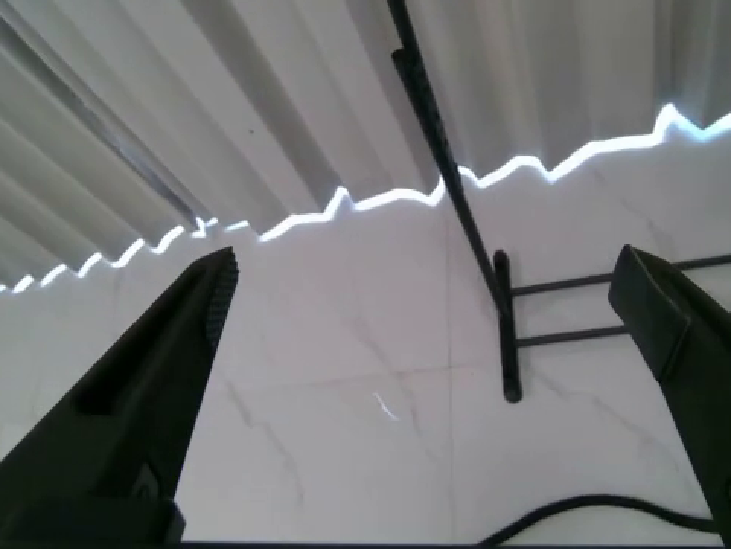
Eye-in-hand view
Is the spot at x=482, y=168 or the spot at x=337, y=496 the nearer one?
a) the spot at x=482, y=168
b) the spot at x=337, y=496
b) the spot at x=337, y=496
Is the spot at x=317, y=507 or the spot at x=488, y=211 the nearer one?
a) the spot at x=317, y=507
b) the spot at x=488, y=211
a) the spot at x=317, y=507
Is the spot at x=424, y=441 or the spot at x=312, y=124 the nearer one?
a) the spot at x=312, y=124
b) the spot at x=424, y=441
b) the spot at x=424, y=441
Is the spot at x=192, y=81 out past 50 centimeters from the camera?
a) Yes
b) No
a) Yes
